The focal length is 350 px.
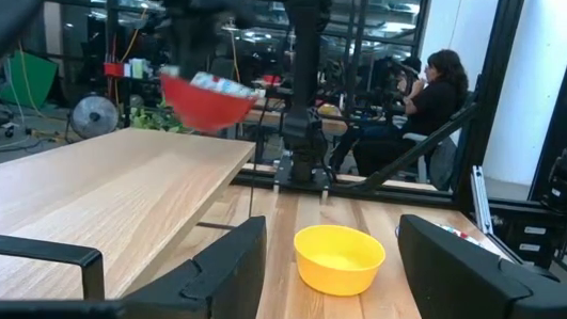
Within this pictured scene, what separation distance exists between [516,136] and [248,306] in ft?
12.89

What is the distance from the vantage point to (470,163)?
2.393 ft

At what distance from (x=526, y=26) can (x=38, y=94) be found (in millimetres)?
5718

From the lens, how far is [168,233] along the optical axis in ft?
0.76

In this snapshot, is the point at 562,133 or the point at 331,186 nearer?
the point at 331,186

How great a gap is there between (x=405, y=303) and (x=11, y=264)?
1.284 ft

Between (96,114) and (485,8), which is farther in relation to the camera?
(96,114)

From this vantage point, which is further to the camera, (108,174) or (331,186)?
(331,186)

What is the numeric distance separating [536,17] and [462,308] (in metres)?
4.18

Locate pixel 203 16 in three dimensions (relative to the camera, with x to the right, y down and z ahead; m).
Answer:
(-0.095, -0.171, 0.427)

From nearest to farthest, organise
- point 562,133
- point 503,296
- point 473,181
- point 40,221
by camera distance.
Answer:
1. point 503,296
2. point 40,221
3. point 473,181
4. point 562,133

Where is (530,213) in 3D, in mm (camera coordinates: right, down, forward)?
(554, 122, 733)

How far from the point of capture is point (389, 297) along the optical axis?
42.2 centimetres

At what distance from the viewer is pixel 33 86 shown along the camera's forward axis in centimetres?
461.6

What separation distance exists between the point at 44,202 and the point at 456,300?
0.28m

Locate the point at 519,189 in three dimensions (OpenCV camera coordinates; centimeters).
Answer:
(224.4, 28.3, 312.5)

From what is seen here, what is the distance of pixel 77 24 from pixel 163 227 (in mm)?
5300

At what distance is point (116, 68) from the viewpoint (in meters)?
4.44

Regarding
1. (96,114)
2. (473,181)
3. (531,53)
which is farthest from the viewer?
(96,114)

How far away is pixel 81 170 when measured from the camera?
332mm

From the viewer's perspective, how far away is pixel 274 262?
48.1 cm

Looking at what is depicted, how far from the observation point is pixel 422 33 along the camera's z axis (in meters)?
4.02

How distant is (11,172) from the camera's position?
30.8 cm
